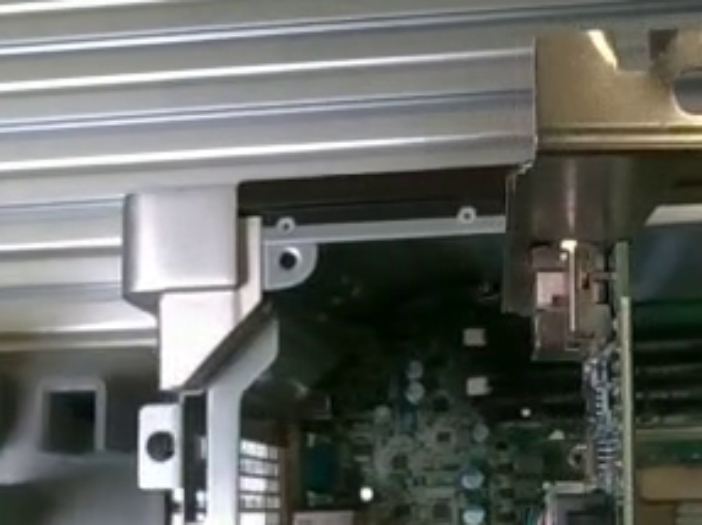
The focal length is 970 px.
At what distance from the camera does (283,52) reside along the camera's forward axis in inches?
18.94

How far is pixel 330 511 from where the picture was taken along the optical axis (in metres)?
0.374

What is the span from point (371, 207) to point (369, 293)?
0.331ft

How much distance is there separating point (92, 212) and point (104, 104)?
5.3 cm

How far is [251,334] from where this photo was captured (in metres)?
0.283

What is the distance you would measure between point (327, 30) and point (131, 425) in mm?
205

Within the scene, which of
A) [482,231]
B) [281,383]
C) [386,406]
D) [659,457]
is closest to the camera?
[482,231]

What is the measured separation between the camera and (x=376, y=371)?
16.23 inches

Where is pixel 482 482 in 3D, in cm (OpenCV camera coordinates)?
(5.3, 8.9, 38.3)

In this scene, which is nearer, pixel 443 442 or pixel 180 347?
pixel 180 347

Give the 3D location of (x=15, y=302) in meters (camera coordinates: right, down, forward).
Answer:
(-0.155, 0.020, 0.475)

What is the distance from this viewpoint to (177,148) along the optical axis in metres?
0.479

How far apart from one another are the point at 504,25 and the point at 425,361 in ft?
0.545

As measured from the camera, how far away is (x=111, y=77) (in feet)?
1.626

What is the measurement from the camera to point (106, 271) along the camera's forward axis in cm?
47.0

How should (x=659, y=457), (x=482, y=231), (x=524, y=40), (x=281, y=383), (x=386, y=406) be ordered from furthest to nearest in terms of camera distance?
(x=524, y=40) > (x=386, y=406) > (x=659, y=457) > (x=281, y=383) > (x=482, y=231)

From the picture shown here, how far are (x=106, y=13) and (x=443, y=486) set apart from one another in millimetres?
284

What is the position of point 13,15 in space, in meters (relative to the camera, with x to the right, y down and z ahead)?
(-0.162, -0.118, 0.516)

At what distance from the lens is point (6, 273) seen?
48.0cm

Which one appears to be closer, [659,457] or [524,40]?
[659,457]

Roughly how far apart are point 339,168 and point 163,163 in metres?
0.085

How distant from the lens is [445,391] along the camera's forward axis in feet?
1.324

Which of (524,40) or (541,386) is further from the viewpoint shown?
(524,40)
